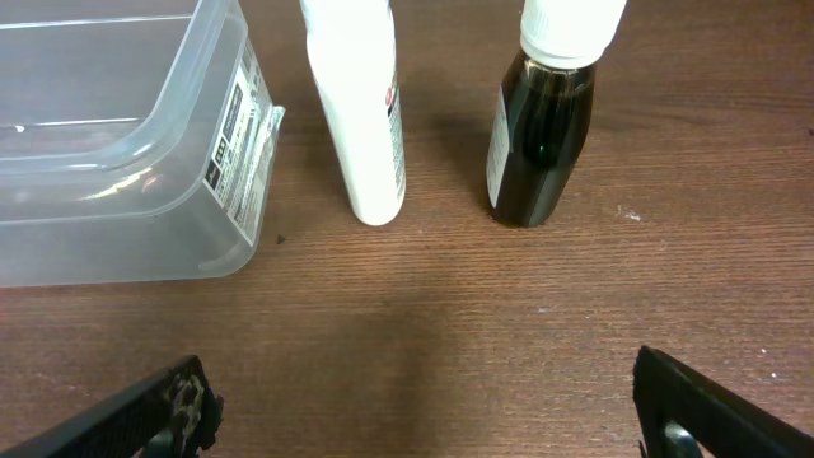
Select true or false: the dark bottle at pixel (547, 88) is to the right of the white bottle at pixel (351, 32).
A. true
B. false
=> A. true
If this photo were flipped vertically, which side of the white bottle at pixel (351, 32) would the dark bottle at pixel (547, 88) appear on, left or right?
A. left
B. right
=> B. right
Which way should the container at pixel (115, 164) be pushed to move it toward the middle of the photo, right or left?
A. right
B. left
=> A. right
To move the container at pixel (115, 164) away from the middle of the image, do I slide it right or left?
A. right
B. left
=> B. left
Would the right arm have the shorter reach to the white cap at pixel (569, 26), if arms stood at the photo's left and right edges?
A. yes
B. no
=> A. yes
